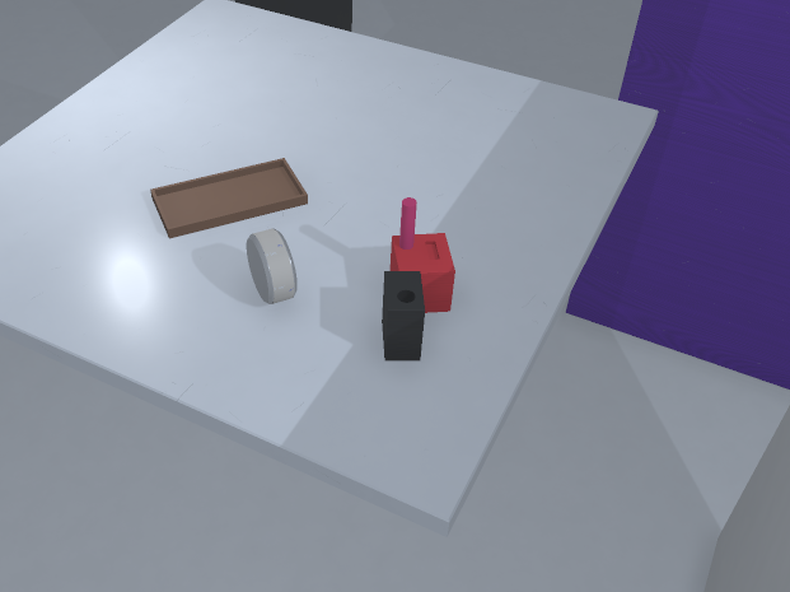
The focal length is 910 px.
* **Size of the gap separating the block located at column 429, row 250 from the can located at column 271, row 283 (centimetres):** 12
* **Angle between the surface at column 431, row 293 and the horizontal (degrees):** 90
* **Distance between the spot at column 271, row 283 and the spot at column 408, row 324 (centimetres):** 17
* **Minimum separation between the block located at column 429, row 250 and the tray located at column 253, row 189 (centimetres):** 18
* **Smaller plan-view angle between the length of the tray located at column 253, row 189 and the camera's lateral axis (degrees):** 25
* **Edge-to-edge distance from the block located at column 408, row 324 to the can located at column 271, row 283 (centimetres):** 10
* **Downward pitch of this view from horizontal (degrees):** 44
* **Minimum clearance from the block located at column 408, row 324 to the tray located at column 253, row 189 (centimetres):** 24
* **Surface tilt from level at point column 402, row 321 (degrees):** 90
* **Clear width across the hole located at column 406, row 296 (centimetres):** 2
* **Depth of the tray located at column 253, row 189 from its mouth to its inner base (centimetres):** 1
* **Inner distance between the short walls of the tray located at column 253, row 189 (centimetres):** 18
